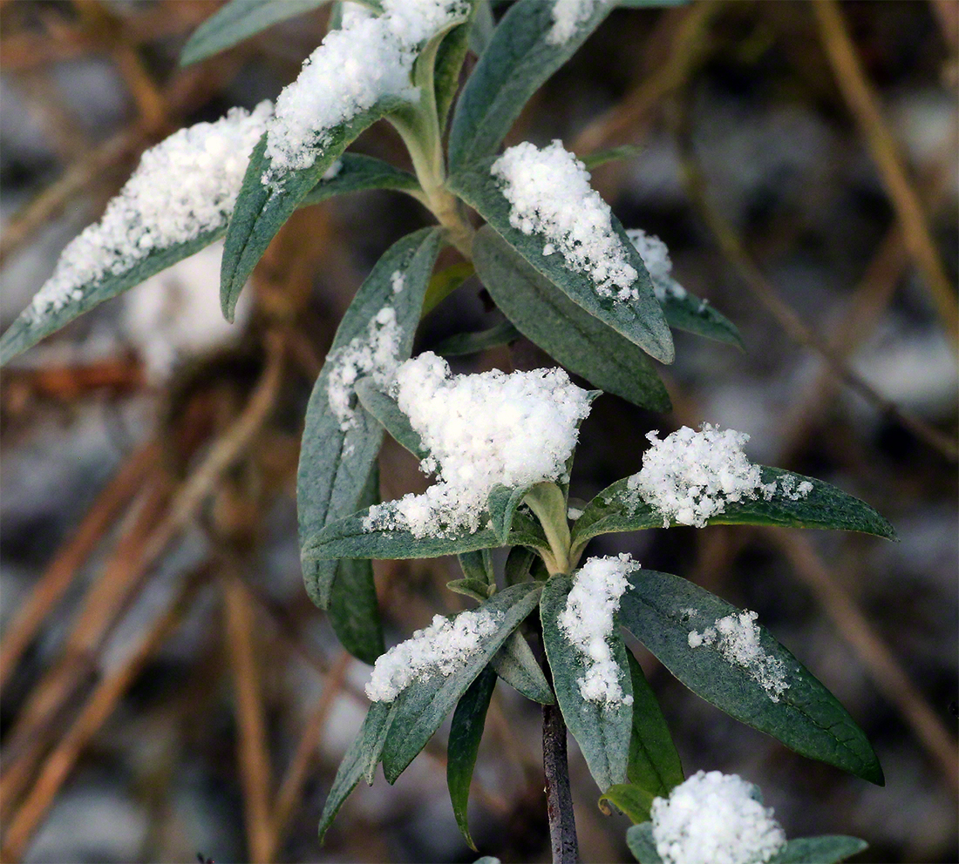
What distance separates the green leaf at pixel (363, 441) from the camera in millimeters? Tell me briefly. 213 millimeters, roughly.
